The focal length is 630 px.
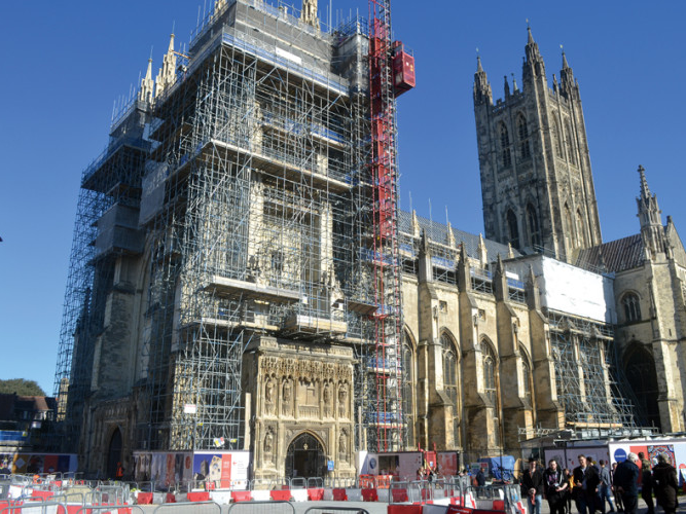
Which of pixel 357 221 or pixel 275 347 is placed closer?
pixel 275 347

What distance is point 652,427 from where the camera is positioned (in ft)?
147

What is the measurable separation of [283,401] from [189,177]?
1138cm

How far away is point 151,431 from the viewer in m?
28.9

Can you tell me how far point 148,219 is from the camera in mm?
33817

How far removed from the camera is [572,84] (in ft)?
233

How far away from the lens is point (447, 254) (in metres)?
47.0

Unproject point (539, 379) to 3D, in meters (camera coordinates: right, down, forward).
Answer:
(13.20, 8.26, 42.25)

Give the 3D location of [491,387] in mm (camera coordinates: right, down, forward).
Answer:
(9570, 8407, 40667)

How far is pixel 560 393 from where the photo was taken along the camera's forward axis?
43569mm

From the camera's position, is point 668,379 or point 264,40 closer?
point 264,40

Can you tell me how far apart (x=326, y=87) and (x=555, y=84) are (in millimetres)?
42447

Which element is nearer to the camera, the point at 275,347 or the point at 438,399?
the point at 275,347

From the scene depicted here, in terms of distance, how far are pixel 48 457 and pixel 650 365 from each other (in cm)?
4140

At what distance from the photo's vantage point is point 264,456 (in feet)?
83.4

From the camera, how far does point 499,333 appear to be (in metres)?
41.7

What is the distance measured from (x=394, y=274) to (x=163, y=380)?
523 inches

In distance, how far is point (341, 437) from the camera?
1105 inches

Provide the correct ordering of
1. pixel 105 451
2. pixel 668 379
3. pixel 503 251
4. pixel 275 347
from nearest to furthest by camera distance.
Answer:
pixel 275 347, pixel 105 451, pixel 668 379, pixel 503 251

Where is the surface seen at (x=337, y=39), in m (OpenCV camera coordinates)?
(-0.32, -13.74, 39.88)

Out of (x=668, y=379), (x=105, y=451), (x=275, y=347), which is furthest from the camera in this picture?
(x=668, y=379)

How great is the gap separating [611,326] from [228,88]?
35400 mm

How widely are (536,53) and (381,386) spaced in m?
47.4
